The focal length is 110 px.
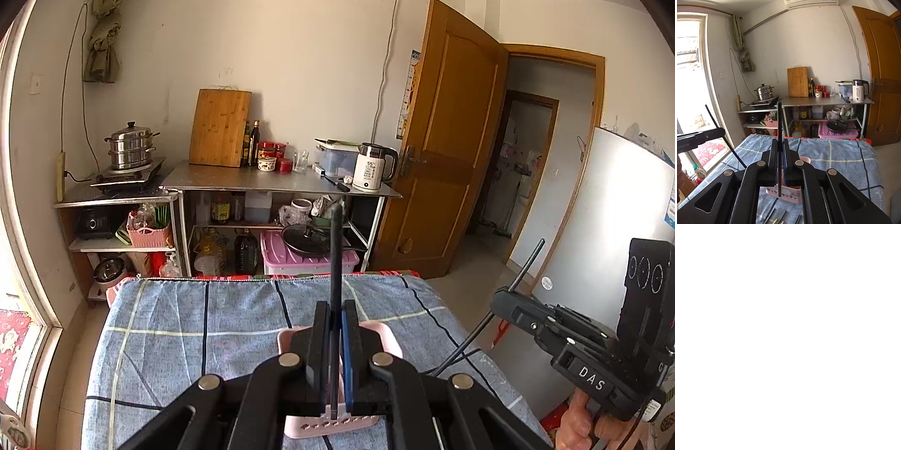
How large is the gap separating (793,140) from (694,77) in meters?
3.512

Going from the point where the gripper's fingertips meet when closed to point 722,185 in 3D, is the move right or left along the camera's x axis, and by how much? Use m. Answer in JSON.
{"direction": "left", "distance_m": 0.031}

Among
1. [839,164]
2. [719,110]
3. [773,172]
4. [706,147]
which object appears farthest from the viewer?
[706,147]

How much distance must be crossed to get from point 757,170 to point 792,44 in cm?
166.1

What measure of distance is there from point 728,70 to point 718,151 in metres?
1.418

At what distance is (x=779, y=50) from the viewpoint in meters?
1.443

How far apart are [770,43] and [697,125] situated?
361.7cm

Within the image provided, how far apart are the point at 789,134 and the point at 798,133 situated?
15.0 centimetres

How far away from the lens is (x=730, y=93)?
1327mm

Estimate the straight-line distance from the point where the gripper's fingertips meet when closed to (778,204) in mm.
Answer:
285

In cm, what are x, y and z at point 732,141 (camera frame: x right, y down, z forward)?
(-83.0, 43.2, 137.1)

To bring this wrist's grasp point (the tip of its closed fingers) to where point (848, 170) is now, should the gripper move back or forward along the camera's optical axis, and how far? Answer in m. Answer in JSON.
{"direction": "forward", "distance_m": 0.197}

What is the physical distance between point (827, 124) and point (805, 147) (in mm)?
874

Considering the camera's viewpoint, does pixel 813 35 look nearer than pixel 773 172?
No

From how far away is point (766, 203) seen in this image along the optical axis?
0.826 feet

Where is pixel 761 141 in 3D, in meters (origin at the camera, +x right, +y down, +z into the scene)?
(-0.171, 0.180, 0.626)

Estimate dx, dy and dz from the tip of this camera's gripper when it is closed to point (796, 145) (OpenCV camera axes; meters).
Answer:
(0.051, 0.136, 0.411)

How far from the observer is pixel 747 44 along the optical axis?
1.494 meters

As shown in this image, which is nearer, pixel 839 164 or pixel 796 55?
pixel 839 164

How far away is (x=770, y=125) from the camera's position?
138.5 centimetres

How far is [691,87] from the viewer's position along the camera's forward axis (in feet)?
7.321

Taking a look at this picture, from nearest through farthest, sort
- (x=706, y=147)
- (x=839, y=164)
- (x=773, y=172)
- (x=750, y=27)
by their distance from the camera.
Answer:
1. (x=773, y=172)
2. (x=839, y=164)
3. (x=750, y=27)
4. (x=706, y=147)

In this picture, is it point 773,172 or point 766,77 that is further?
point 766,77

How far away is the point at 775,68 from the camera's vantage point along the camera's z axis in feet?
5.126

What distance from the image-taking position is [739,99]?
56.80 inches

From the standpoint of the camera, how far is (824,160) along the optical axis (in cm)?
41.3

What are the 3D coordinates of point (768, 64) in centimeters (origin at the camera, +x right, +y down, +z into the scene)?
(-32.0, -77.4, 156.7)
